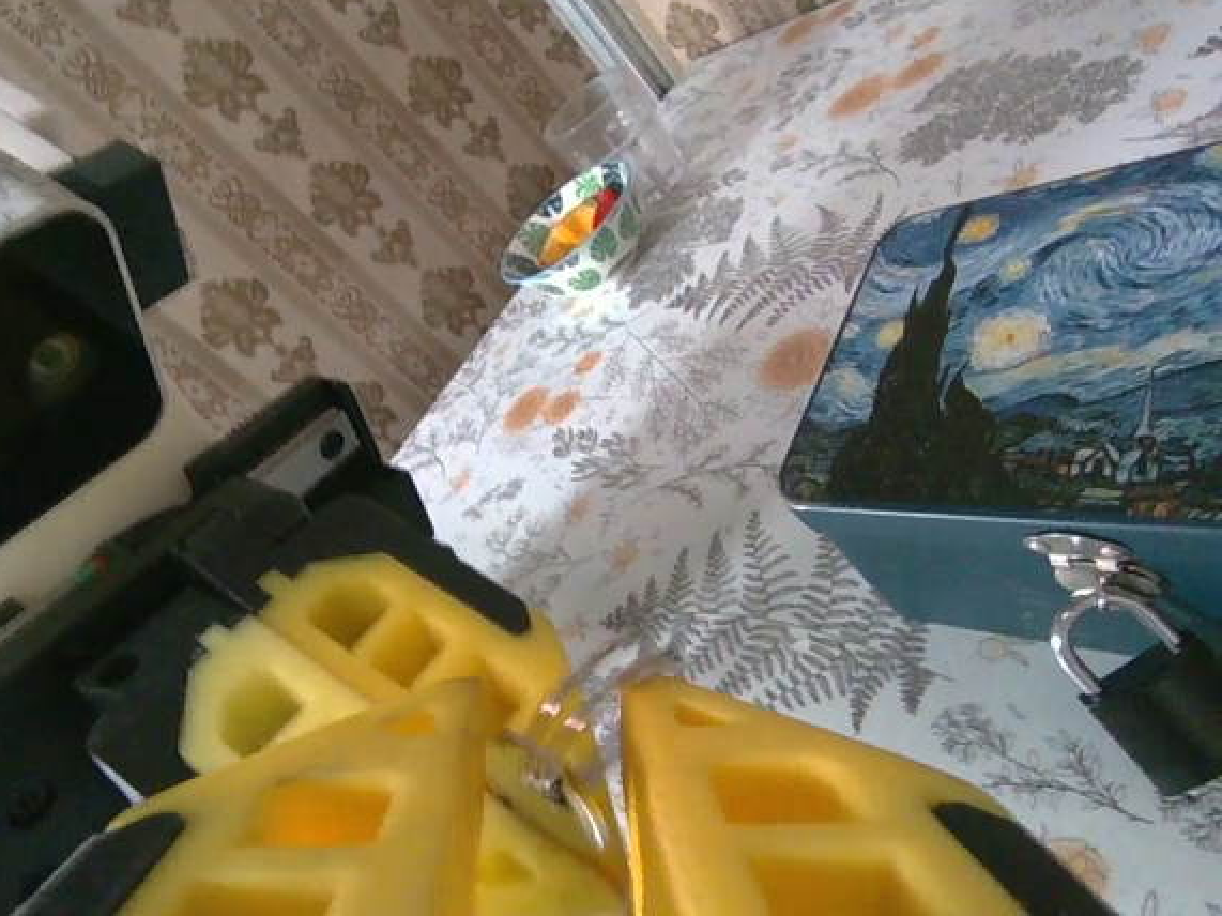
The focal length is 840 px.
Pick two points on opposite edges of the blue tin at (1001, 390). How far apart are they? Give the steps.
Actual size ≈ 14.2 cm
Edge pixels: (1001, 197), (1001, 632)
Size in the image = 632 - 197 = 435 px
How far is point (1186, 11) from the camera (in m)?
0.395
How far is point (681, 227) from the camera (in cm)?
60.7
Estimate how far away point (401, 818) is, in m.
0.065
